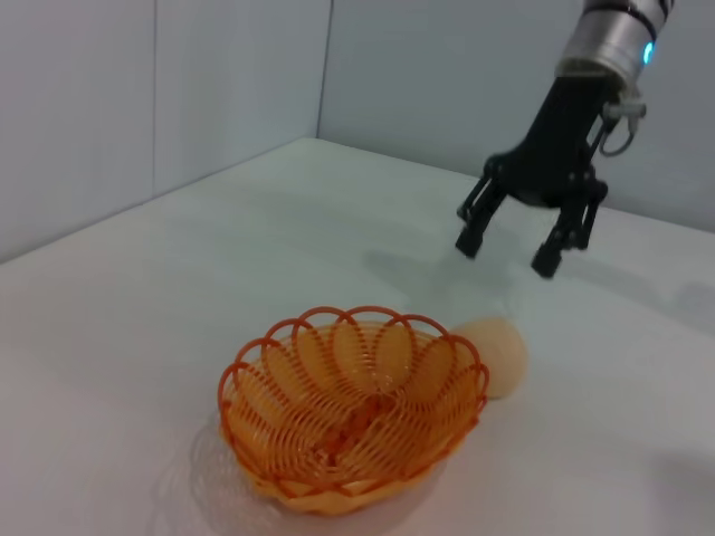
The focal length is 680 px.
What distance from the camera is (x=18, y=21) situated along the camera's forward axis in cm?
48.2

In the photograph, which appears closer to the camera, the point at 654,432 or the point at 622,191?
the point at 654,432

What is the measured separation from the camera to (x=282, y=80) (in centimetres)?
86.3

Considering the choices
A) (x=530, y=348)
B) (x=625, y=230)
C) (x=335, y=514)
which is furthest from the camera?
(x=625, y=230)

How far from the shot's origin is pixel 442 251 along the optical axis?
0.687 m

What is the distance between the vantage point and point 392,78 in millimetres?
942

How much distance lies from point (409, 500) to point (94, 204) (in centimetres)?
40.4

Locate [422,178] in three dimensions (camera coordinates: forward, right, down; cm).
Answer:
(90.7, 9.7, -12.4)

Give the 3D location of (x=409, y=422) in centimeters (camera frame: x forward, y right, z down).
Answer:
(39.9, 3.5, 8.9)

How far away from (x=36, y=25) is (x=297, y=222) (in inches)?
11.65

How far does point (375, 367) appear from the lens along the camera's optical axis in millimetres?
429

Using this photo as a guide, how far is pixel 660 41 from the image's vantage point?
818mm

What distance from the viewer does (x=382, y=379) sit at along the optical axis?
42.6 centimetres

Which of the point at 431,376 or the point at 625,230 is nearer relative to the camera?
the point at 431,376

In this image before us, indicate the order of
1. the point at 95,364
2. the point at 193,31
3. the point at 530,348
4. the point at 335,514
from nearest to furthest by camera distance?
the point at 335,514, the point at 95,364, the point at 530,348, the point at 193,31

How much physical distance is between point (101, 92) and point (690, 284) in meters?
0.598

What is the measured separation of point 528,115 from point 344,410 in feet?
2.047

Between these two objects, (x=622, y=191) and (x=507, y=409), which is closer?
(x=507, y=409)

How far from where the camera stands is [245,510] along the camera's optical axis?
1.136 feet

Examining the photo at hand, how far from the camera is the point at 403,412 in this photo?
403mm

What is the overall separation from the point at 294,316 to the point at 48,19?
286 mm

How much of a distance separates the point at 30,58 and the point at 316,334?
302mm

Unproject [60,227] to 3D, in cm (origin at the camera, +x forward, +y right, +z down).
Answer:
(58.7, -24.7, -3.8)
